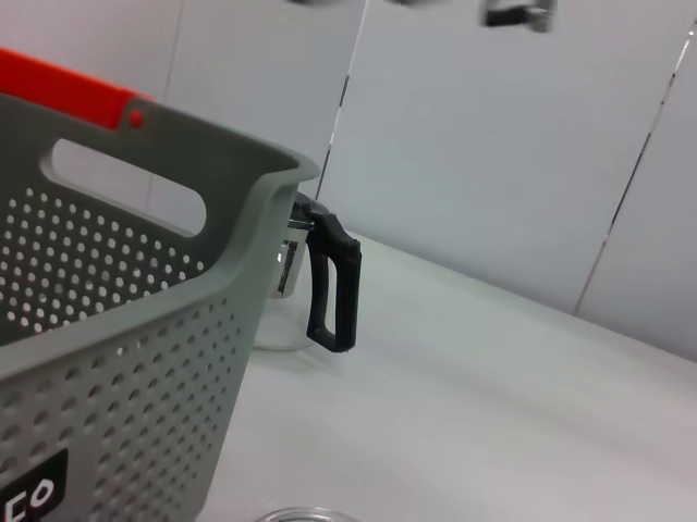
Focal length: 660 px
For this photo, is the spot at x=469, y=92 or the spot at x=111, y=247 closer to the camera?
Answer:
The spot at x=111, y=247 is nearer.
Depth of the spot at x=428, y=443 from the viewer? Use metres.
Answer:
Roughly 0.479 metres from the viewpoint.
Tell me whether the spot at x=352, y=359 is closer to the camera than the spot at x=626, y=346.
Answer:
yep
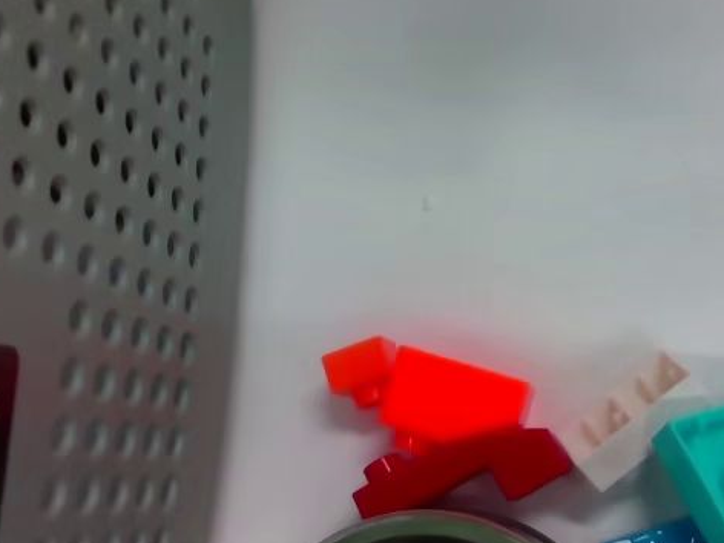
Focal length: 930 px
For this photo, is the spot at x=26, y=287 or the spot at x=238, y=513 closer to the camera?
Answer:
The spot at x=26, y=287 is nearer.
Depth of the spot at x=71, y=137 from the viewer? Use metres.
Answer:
Roughly 0.167 metres from the viewpoint.
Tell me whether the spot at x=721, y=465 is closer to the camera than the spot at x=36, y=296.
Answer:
nope
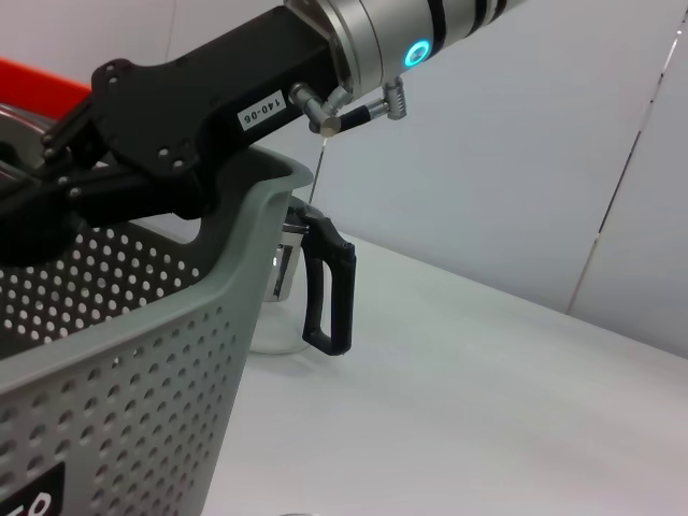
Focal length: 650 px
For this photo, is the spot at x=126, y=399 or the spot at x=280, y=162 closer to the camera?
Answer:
The spot at x=126, y=399 is nearer.
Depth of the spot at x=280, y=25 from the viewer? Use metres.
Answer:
Roughly 0.280 metres from the viewpoint.
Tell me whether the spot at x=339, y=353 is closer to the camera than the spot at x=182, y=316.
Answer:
nope
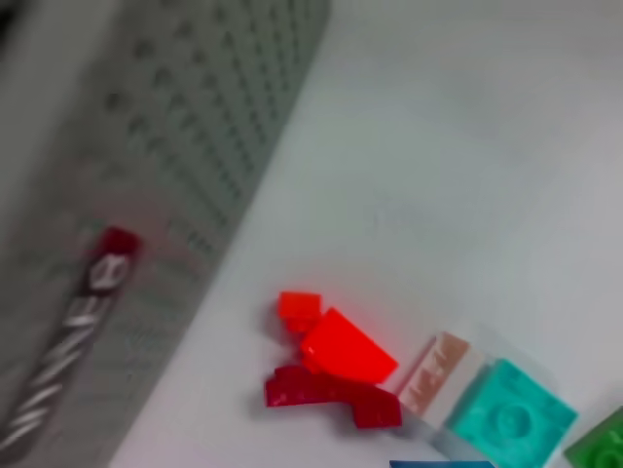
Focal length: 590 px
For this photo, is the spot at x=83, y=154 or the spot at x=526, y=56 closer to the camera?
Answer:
The spot at x=83, y=154 is nearer.
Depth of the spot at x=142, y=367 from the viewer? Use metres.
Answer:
Roughly 0.183 metres from the viewpoint.
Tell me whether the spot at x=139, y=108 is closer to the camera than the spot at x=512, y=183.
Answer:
yep
